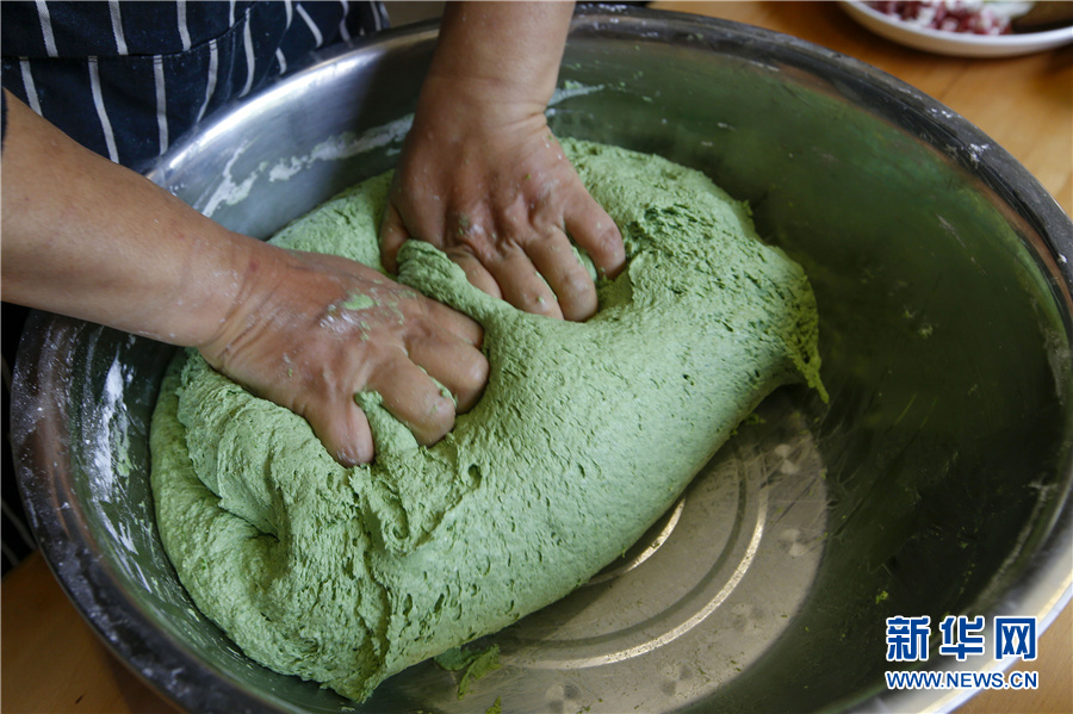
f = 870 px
Q: Planning a pinch grasp on the green dough at 500,455: how wide is it? Round it. Tell me briefly.
A: The width across the green dough at 500,455 works out to 0.24 meters.
Q: What is the longest measurement of the green dough at 500,455? Round it. Tell me briefly.
A: The longest visible dimension of the green dough at 500,455 is 0.36 meters.
Q: What's the range from the camera to the green dough at 500,455? Round it. Tell me briefly.
A: The distance from the camera to the green dough at 500,455 is 0.44 meters.
